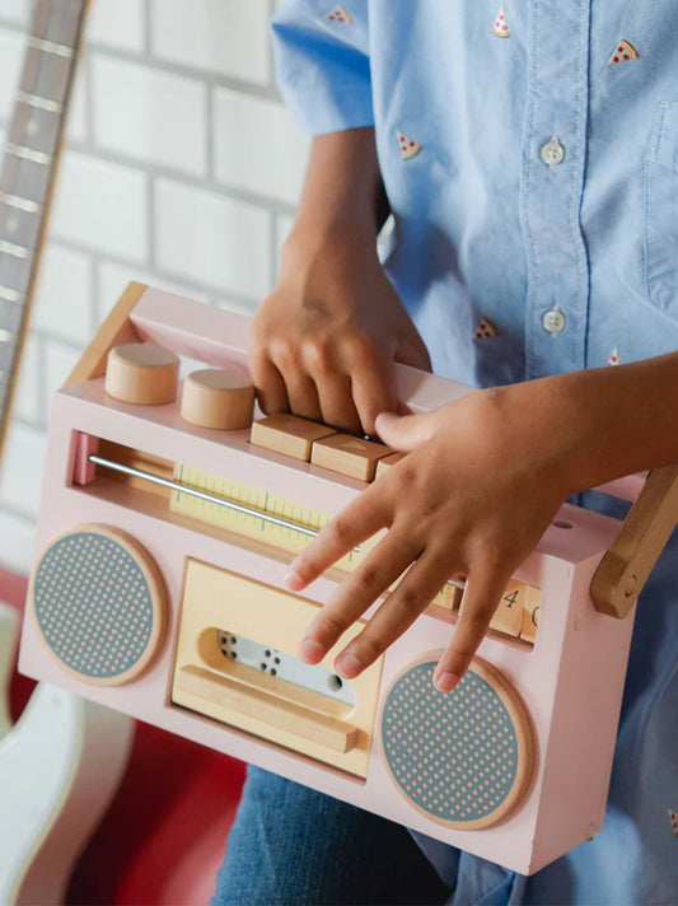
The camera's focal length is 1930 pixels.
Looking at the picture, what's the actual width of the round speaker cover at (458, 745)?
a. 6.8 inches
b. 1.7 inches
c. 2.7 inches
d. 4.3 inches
c. 2.7 inches

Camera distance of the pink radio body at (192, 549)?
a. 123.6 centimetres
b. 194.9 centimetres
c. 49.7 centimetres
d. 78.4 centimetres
d. 78.4 centimetres

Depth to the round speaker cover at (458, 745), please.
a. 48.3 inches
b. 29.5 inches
b. 29.5 inches

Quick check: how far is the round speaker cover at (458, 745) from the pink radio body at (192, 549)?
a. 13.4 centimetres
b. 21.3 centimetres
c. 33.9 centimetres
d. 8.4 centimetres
a. 13.4 centimetres

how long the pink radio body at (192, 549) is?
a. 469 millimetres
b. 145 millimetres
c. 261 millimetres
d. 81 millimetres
c. 261 millimetres

